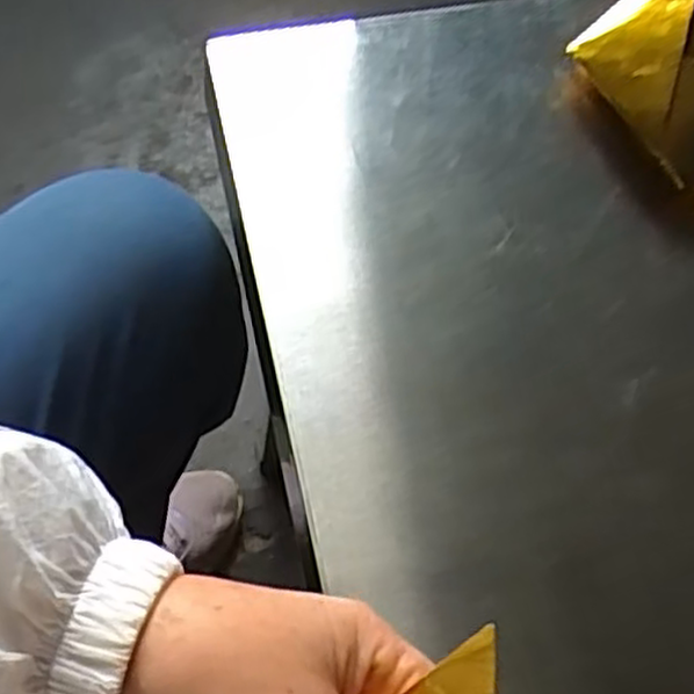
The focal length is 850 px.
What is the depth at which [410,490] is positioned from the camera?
1.075 feet

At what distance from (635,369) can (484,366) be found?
5.9 centimetres

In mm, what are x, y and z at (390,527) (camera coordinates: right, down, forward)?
(15, 68, 319)

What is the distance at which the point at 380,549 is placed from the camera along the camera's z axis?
1.032 feet

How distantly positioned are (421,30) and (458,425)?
8.15 inches

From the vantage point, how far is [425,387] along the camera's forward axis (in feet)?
1.134

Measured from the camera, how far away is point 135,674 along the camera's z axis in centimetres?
20.6

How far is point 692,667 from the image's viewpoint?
31.4 cm

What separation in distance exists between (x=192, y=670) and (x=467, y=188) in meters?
0.258

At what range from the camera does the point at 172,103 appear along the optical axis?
1.075m

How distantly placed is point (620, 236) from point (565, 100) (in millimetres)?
76

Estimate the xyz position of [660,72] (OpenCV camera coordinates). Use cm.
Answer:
(12.7, -11.3, 40.2)

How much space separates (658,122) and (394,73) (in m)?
0.118

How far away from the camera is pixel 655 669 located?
31.3 centimetres

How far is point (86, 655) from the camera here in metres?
0.204

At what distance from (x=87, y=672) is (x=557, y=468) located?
201 mm

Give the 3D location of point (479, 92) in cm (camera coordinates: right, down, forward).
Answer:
(5.8, -11.6, 42.8)

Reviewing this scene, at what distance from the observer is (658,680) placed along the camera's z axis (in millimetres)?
311
